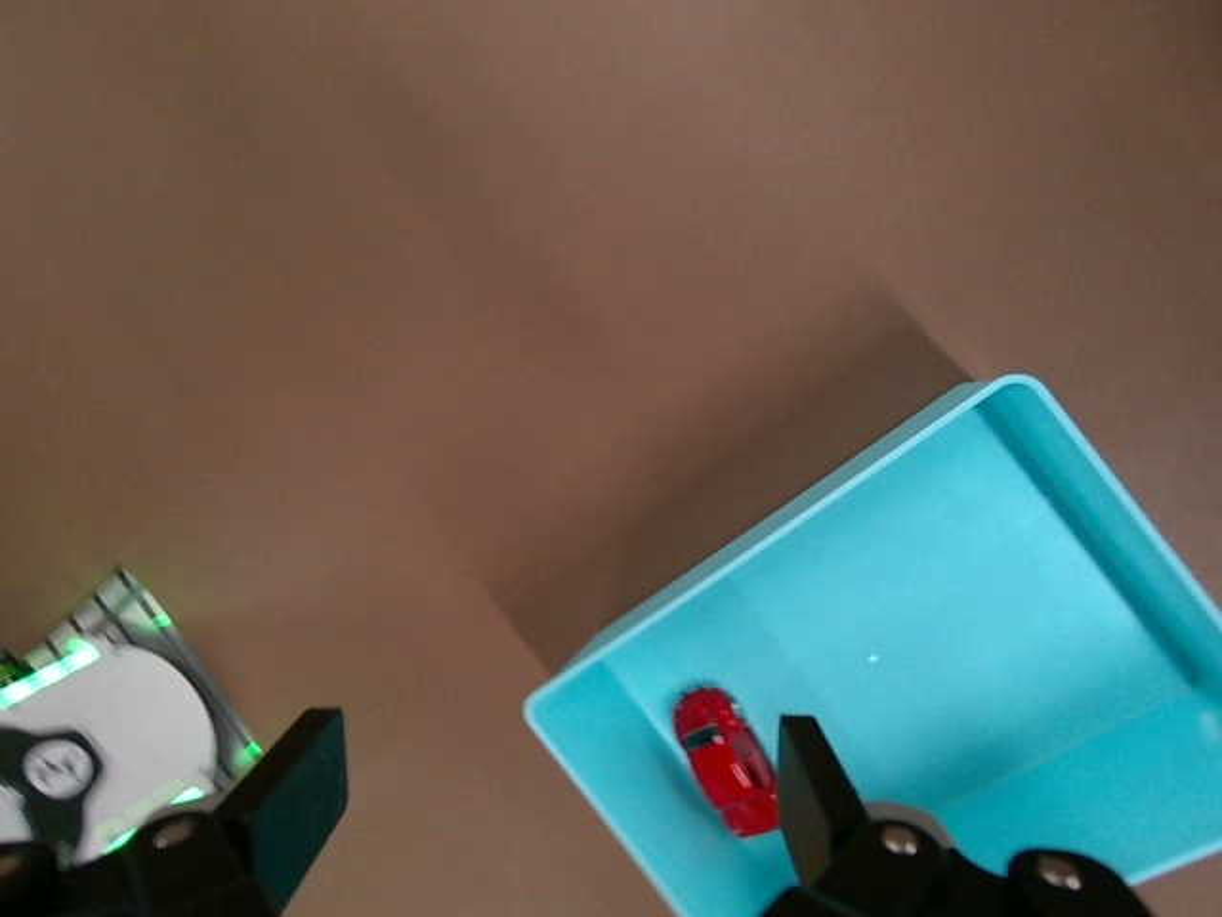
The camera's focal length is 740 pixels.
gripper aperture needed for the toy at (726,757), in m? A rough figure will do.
0.05
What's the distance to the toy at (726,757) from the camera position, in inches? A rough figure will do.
18
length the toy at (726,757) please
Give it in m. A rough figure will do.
0.10
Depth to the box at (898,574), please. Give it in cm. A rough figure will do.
45
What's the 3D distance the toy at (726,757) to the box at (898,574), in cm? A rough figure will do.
16
